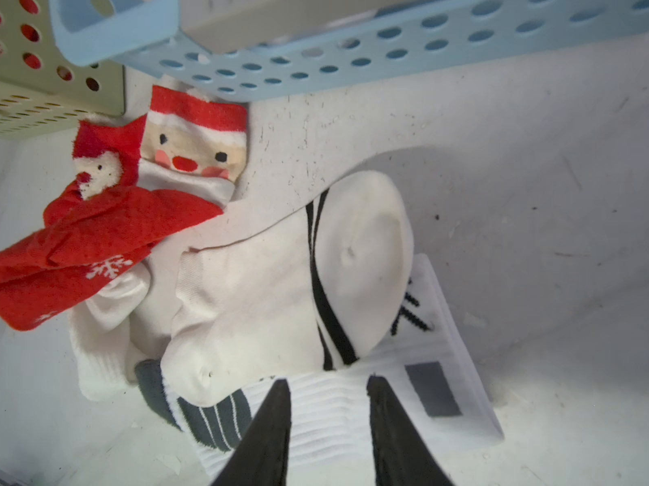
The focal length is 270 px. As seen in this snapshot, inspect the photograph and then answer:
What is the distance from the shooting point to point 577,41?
0.326ft

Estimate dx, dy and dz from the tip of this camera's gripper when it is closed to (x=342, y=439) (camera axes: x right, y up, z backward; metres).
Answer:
(0.008, -0.047, -0.048)

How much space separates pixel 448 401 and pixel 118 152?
0.836 feet

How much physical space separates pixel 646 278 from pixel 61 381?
444 mm

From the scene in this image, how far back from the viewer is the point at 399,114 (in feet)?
0.433

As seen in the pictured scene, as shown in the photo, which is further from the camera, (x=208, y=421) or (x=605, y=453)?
(x=208, y=421)

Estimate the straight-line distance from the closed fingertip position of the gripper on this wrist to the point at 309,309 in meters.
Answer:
0.043

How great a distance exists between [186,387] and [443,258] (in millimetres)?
175

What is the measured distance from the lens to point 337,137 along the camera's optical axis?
0.478 feet

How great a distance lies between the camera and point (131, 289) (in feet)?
0.670

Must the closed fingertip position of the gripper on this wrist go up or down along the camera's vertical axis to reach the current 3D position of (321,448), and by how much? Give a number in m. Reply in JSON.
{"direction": "down", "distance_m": 0.055}

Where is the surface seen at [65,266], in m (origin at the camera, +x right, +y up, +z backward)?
(-0.142, -0.012, -0.150)

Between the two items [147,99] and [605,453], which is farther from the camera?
[147,99]

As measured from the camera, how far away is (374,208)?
0.394 feet

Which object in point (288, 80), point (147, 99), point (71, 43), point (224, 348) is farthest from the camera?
point (147, 99)

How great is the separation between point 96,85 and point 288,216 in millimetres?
175

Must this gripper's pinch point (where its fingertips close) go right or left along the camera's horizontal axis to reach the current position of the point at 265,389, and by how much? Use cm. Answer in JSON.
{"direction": "left", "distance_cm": 3.5}

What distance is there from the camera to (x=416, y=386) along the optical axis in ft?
0.366

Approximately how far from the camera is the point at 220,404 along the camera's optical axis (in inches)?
6.90

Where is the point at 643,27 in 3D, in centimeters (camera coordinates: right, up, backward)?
(11.1, 7.0, -9.2)

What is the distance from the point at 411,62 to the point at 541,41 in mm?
47

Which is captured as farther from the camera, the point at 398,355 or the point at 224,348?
the point at 224,348

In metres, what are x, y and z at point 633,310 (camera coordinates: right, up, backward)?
(0.117, -0.024, -0.102)

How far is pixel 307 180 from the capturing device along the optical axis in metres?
0.155

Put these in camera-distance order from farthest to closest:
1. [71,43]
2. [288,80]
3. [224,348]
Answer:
[224,348] > [288,80] > [71,43]

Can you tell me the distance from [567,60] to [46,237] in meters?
0.251

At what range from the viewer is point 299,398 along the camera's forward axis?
149mm
